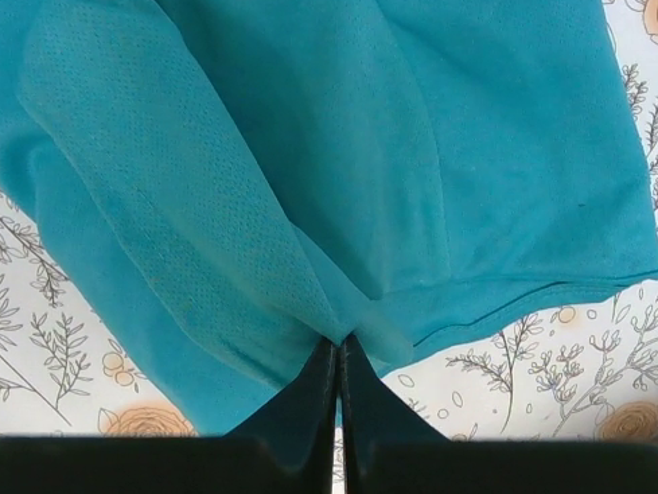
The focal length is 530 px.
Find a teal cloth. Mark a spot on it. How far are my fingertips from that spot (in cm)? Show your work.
Where the fingertips would meet: pixel (338, 344), depth ≈ 14.9 cm
Teal cloth: pixel (269, 150), depth ≈ 19.7 cm
Forward = object depth - fingertip depth = 19.7 - 14.9 = 4.8 cm
Right of the fingertips ≈ -2.6 cm
Down from the fingertips ≈ -6.6 cm
Distance = √(forward² + right² + down²) = √(4.8² + (-2.6)² + (-6.6)²) = 8.6 cm
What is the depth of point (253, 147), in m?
0.196
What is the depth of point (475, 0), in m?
0.184
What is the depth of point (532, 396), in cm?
28.3
